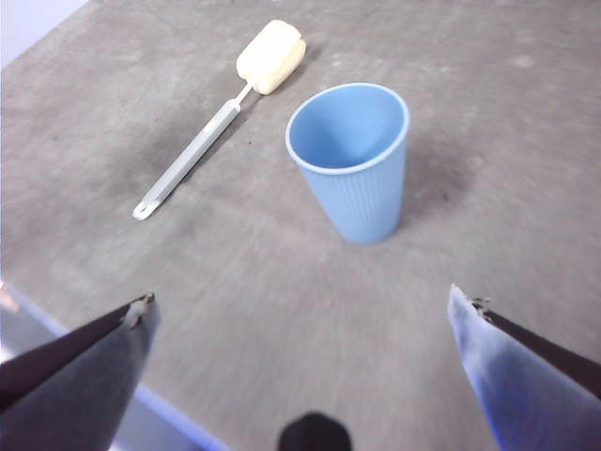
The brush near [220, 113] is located 37.9 cm from the end effector's fingertips.
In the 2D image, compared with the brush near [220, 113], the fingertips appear lower.
